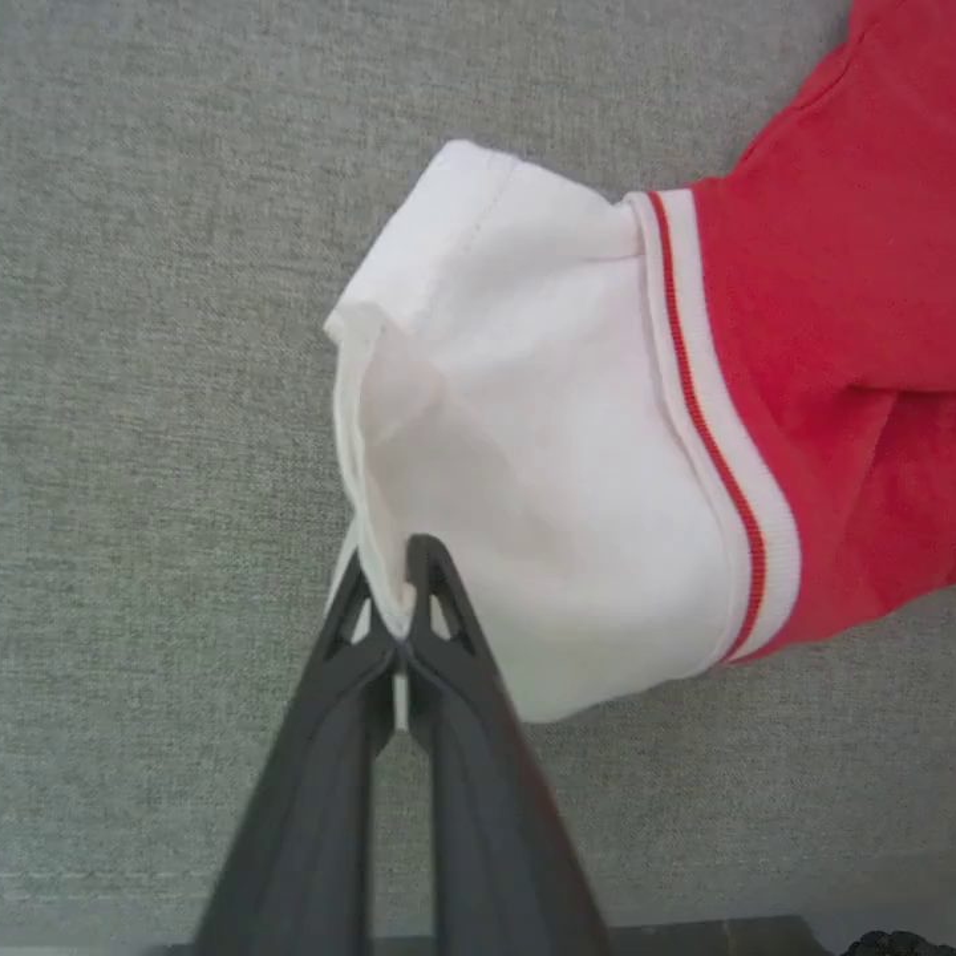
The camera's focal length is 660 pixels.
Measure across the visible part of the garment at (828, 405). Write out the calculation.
Real span ≈ 12.6 cm
Opposite edges: (758, 137), (883, 612)
Span in pixels = √((883 - 758)² + (612 - 137)²) = 491 px
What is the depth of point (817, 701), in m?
0.16
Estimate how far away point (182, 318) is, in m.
0.14
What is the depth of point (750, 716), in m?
0.16
